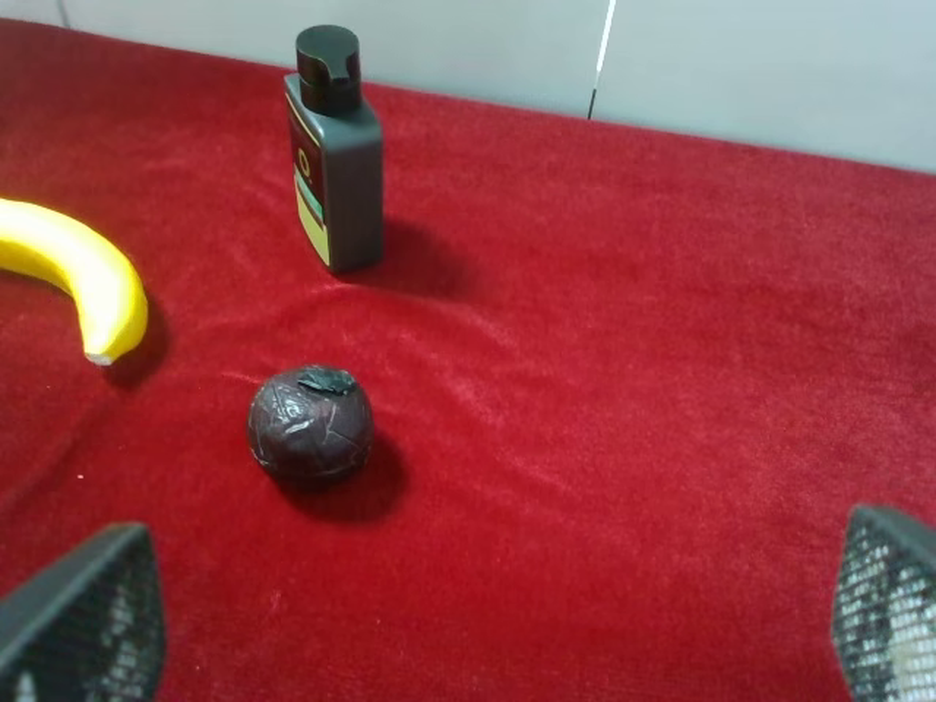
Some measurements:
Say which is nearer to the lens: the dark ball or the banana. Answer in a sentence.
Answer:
Out of the dark ball and the banana, closest to the camera is the dark ball.
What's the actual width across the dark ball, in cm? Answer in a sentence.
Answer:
Width-wise, the dark ball comes in at 6 centimeters.
